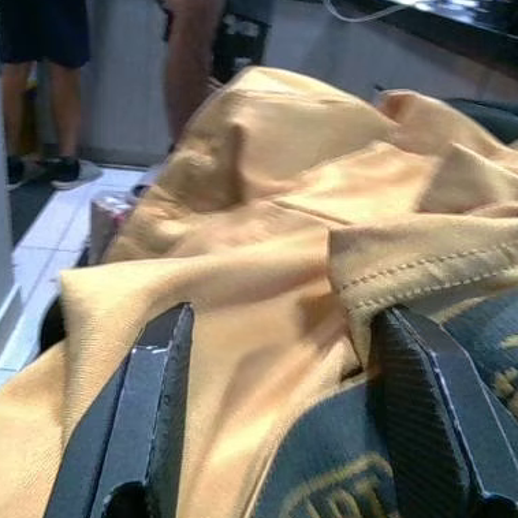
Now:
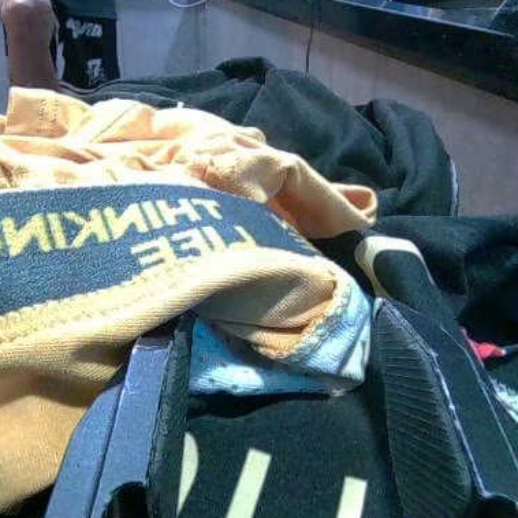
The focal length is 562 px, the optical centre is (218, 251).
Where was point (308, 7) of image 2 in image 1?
[486, 43]
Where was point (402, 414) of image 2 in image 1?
on the gripper
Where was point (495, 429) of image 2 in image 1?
on the gripper
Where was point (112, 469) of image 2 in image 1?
on the gripper
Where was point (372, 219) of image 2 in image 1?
out of view
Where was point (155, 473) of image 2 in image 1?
on the gripper
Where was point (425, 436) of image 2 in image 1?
on the gripper
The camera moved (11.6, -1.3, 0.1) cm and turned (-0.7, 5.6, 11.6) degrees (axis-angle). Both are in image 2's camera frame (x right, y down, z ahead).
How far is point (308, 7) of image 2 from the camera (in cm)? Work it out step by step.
Match in image 1: (486, 43)
Lens distortion: small
With the camera's turn undone = (486, 43) rotated by (0.7, -5.6, -11.6) degrees = (377, 0)
Disparity in x = 377 − 308 = 69 px
Pixels from centre = 377 − 218 = 159 px
Depth = (focal length × move right − pixels from centre × move ahead) / disparity = (562 × 11.6 − 159 × 0.1) / 69 = (6519.2 − 15.9) / 69 = 6503.3 / 69 = 94.3 cm
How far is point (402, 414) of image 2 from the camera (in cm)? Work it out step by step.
Match in image 1: it moves with the camera, so can't triangulate
Depth by eye ≈ 9.0 cm
